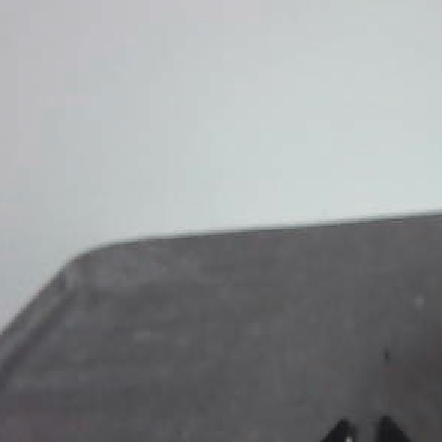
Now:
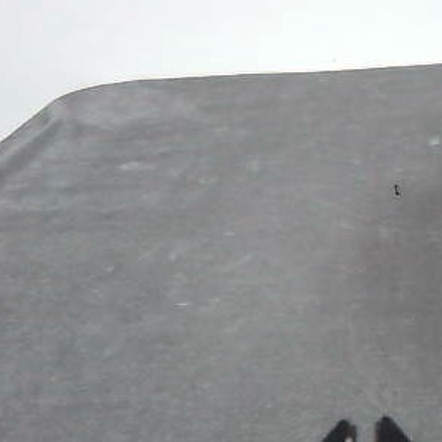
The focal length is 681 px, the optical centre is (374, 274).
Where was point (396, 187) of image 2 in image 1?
[386, 352]
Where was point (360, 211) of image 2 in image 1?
[354, 380]
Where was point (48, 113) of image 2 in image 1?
[64, 278]
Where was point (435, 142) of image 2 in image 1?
[420, 301]
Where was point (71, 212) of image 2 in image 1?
[91, 389]
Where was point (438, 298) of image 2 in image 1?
out of view
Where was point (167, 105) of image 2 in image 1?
[174, 265]
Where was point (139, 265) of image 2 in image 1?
out of view
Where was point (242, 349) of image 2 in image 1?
out of view
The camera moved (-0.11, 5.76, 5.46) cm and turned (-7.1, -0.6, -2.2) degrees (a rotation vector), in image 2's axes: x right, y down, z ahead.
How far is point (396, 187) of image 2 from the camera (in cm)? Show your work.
Match in image 1: (386, 352)
Lens distortion: small
Without the rotation = (386, 352) rotated by (7.1, 0.6, 2.2) degrees = (392, 268)
Shift in y = 268 - 187 = 81 px
Pixels from centre = 268 - 274 = -6 px
Depth = (focal length * move down - pixels from centre * move ahead) / shift = (681 * 5.76 - (-6) * 5.46) / 81 = (3922.56 - (-32.76)) / 81 = 3955.32 / 81 = 48.8 cm
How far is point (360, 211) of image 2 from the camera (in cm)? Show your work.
Match in image 1: (354, 380)
Lens distortion: small
Without the rotation = (354, 380) rotated by (7.1, 0.6, 2.2) degrees = (359, 294)
Shift in y = 294 - 211 = 83 px
Pixels from centre = 294 - 274 = 20 px
Depth = (focal length * move down - pixels from centre * move ahead) / shift = (681 * 5.76 - 20 * 5.46) / 83 = (3922.56 - 109.2) / 83 = 3813.36 / 83 = 45.9 cm
